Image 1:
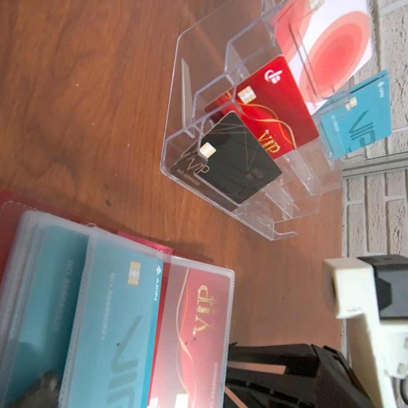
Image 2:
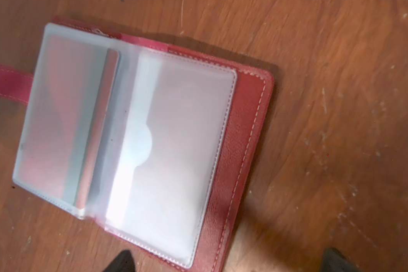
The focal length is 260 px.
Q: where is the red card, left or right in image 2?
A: Left.
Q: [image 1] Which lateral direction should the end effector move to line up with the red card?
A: Right.
